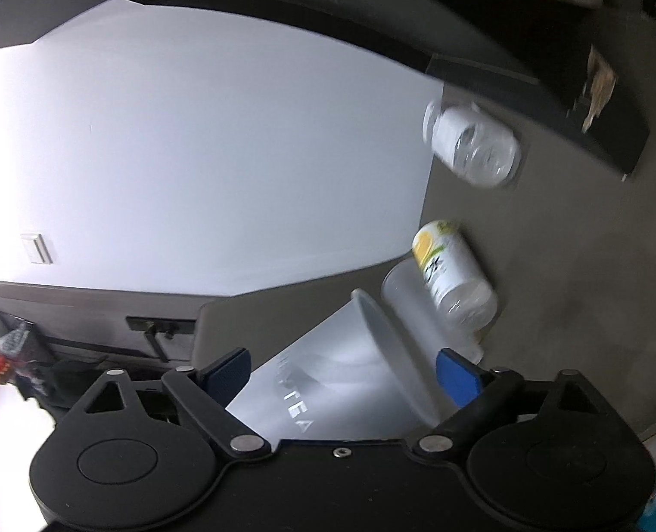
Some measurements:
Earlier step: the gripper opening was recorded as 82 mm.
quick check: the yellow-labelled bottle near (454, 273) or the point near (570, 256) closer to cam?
the point near (570, 256)

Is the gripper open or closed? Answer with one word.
Open

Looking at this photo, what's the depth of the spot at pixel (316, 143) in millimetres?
approx. 446mm

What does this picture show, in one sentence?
It shows a black gripper with blue pads in front of a translucent container, a clear cup and two bottles on a grey-brown surface.

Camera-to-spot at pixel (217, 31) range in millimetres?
approx. 321mm

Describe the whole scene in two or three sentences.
A black gripper with blue pads is at the bottom of a tilted view, with a large translucent grey container between its fingers. Beyond it, a smaller clear cup, a bottle with a yellow and green design on its label, and a clear bottle with a white label are on a grey-brown surface. A white wall or panel fills much of the upper left, with a light switch near the left edge.

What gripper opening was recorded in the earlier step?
82 mm

